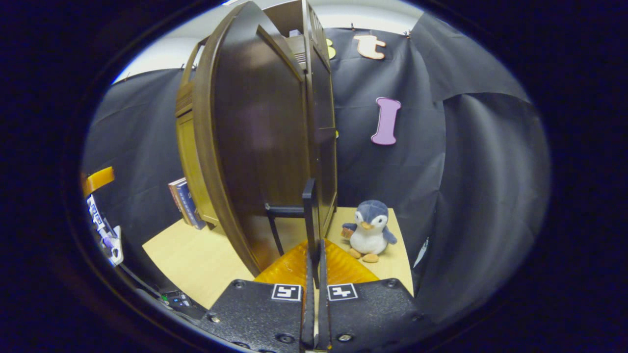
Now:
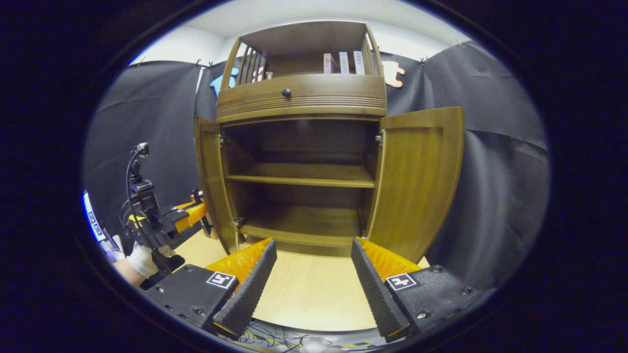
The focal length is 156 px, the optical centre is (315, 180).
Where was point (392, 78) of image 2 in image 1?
[371, 50]
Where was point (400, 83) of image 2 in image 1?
[381, 55]
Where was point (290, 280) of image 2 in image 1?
[232, 272]
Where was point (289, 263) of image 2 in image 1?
hidden
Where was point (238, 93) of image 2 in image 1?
[187, 90]
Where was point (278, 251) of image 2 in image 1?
hidden
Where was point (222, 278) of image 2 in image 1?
on the gripper
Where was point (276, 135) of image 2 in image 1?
hidden
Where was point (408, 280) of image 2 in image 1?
on the gripper
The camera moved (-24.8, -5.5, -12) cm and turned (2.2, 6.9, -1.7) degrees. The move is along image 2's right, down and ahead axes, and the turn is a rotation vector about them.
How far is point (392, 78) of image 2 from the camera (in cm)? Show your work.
In image 1: (371, 50)
Lens distortion: too large to triangulate
Depth ≈ 76.8 cm
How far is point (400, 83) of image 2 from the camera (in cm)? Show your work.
In image 1: (381, 55)
Lens distortion: too large to triangulate
Depth ≈ 77.5 cm
